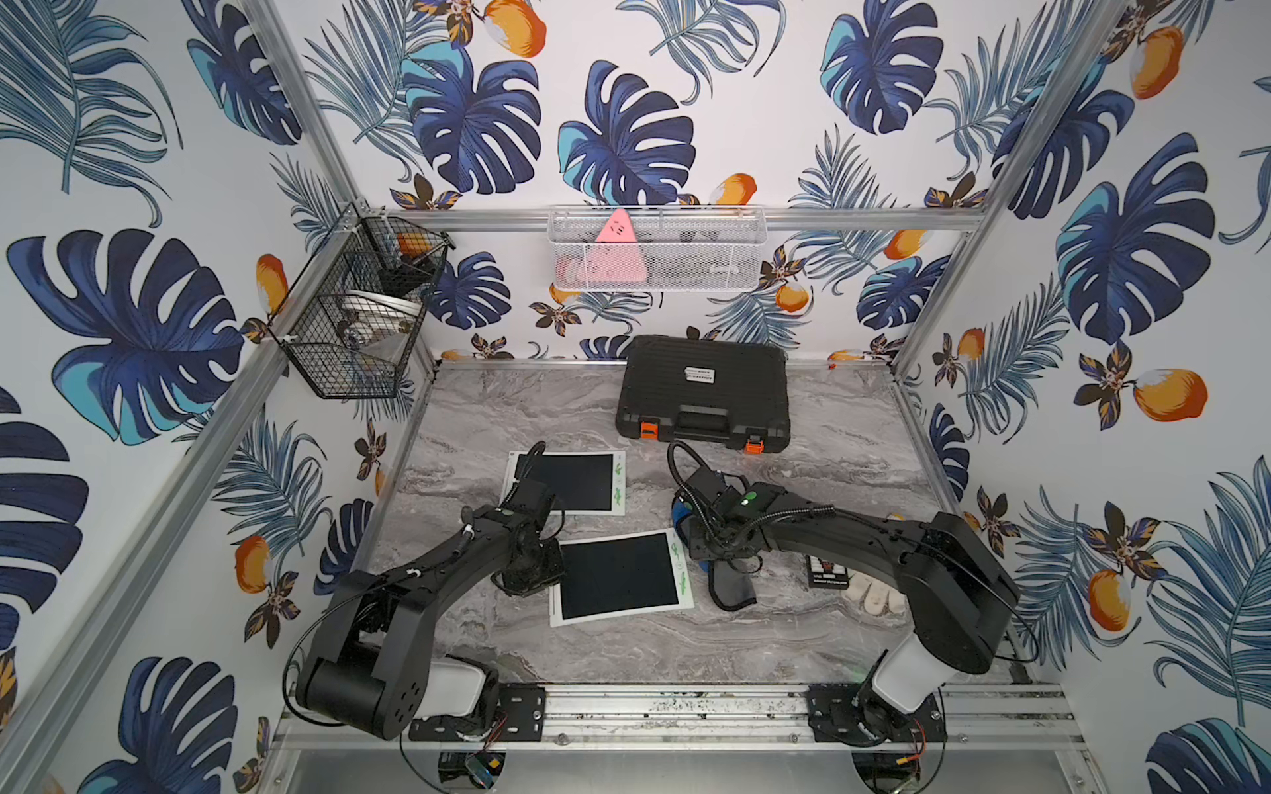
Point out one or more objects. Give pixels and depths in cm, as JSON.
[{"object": "black wire basket", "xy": [353, 325], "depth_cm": 84.9}, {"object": "black plastic tool case", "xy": [689, 389], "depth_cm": 110.9}]
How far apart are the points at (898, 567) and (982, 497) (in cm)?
66.1
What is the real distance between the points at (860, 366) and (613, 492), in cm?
74.3
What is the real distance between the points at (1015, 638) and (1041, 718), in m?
0.147
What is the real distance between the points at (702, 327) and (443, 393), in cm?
64.7
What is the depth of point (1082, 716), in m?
0.757
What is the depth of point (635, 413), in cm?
104.8
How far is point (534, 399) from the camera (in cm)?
117.3
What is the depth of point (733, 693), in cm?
78.8
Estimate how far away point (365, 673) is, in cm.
43.4
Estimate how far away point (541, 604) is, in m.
0.871
